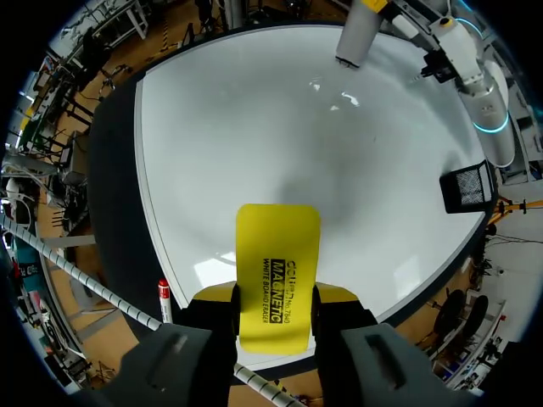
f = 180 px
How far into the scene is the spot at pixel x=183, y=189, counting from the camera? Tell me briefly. Its depth is about 8.1 in.
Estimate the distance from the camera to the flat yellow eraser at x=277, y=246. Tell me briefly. Depth: 3.9 in.
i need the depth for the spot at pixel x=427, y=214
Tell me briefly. I'd estimate 8.6 in.
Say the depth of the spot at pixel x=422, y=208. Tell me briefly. I'd estimate 8.6 in.
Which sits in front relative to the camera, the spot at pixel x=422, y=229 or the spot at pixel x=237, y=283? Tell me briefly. The spot at pixel x=237, y=283 is closest.
